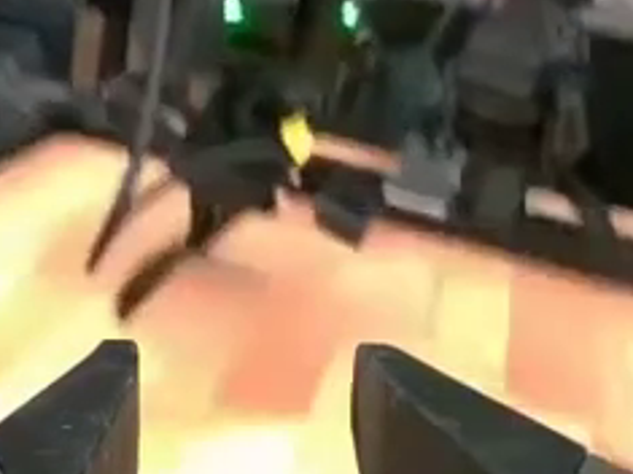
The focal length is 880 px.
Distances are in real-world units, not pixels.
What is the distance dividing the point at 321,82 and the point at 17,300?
21.3 cm

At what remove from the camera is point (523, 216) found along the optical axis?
73.3 cm

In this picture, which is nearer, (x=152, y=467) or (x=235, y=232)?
(x=152, y=467)

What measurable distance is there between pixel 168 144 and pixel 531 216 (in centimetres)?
34.3

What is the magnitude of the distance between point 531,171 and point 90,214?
329 mm

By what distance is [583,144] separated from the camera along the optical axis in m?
0.673

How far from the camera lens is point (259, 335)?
513mm

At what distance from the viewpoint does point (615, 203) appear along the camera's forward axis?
1059mm

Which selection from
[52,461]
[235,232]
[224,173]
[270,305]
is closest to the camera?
[52,461]

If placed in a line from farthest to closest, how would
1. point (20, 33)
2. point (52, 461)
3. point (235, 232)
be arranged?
point (20, 33), point (235, 232), point (52, 461)

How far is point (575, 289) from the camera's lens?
2.198ft

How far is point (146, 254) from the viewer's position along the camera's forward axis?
577mm

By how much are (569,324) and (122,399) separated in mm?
561

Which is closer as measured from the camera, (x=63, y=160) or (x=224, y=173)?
(x=224, y=173)

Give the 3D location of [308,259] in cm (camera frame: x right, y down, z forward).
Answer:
(-0.9, 1.6, 62.2)

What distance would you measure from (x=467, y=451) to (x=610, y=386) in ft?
1.646

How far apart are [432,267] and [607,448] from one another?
0.648ft

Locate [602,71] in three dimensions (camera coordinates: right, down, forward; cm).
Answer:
(29.5, -17.7, 100.1)

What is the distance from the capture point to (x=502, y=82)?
2.125ft

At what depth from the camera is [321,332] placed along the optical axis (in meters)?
0.533

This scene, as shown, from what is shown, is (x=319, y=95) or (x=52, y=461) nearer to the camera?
(x=52, y=461)

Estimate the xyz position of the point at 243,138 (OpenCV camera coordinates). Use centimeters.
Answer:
(-4.2, -5.5, 48.8)

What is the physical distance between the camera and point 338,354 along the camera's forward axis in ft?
1.687
